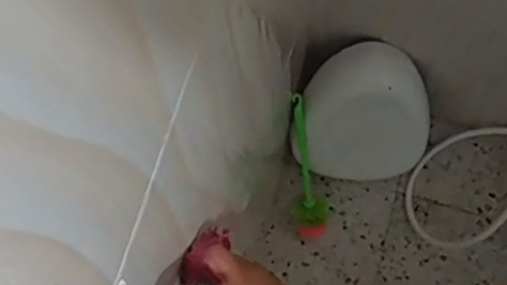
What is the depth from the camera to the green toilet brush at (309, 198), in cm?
130.1
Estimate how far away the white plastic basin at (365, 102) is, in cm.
126.4
